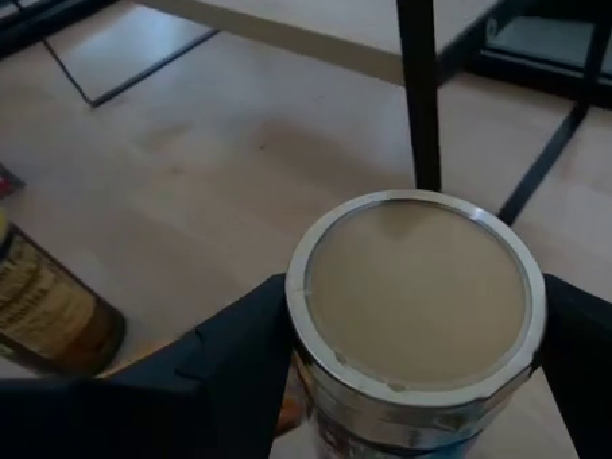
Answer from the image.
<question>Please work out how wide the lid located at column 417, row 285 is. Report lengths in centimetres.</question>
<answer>5.4 cm</answer>
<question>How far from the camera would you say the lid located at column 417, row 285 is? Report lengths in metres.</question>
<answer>0.095 m</answer>
